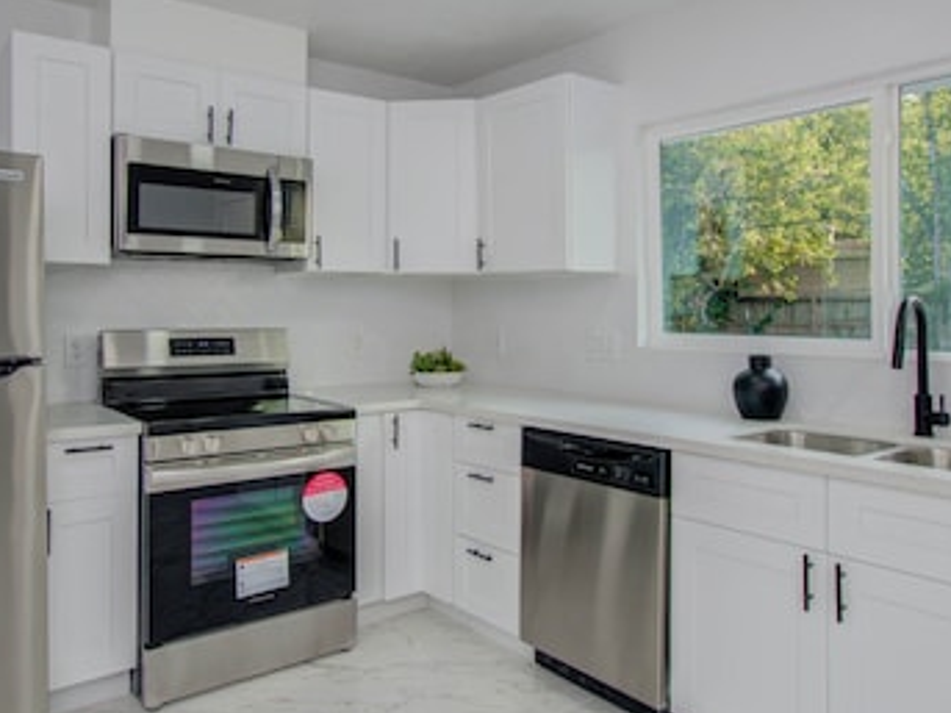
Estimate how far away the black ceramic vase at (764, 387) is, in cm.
280.1
